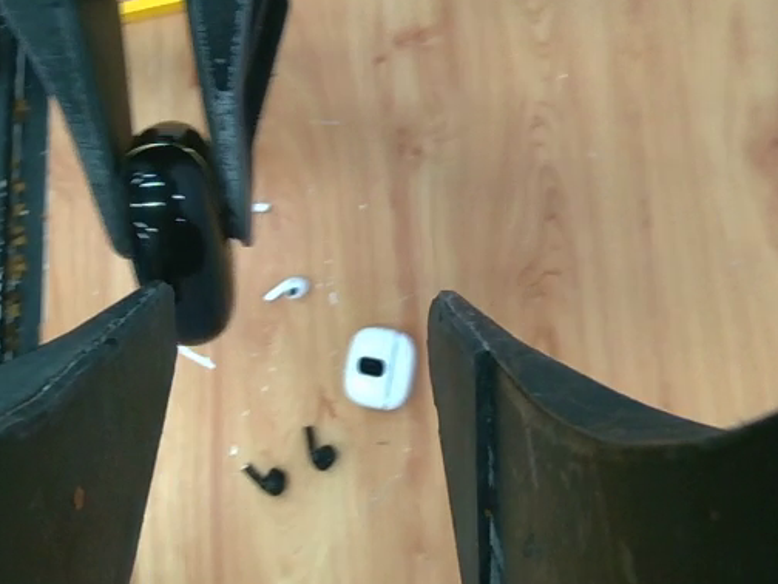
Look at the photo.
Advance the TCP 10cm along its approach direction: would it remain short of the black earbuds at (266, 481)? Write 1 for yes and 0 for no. 0
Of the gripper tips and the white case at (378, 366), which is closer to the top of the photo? The gripper tips are nearer the top of the photo than the white case at (378, 366).
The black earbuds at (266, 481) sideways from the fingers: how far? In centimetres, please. About 3.6cm to the left, I think.
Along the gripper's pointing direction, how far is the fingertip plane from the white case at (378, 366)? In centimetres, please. Still 13.1cm.
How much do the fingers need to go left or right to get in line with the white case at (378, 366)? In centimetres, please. 4.1cm to the right, approximately.
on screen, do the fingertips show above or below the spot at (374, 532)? In the image, the fingertips are above the spot at (374, 532).
